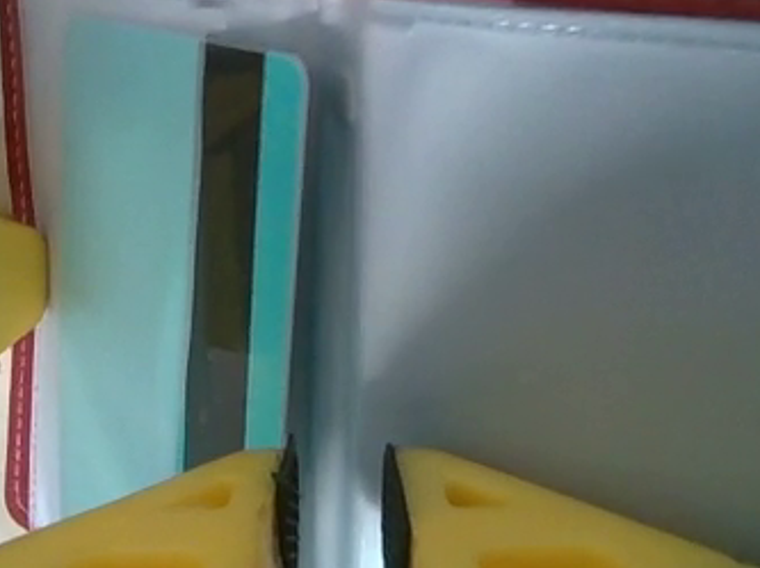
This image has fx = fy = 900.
To carry the wallet at [678, 240] over to the teal credit card at [176, 252], should the arm head toward the right side of the frame?

no

Pushing the teal credit card at [176, 252] from its right side in the image, would it travel toward the edge or the middle of the photo?

the edge

If the arm drove the camera straight at either of the wallet at [678, 240] or the teal credit card at [176, 252] at the same speed, which would leave less time to stop before impact?

the wallet

To push the wallet at [678, 240] off the nearer of the photo's left and right edges, which side of it do I poke, left or right?

left

